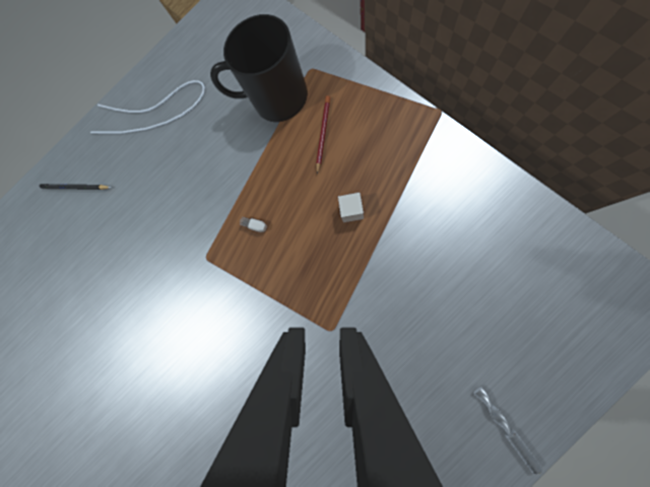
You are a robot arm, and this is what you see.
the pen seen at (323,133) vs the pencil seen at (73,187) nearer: pen
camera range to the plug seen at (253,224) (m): 0.351
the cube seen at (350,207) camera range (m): 0.318
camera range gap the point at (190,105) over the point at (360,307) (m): 0.099
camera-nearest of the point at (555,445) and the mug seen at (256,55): point at (555,445)
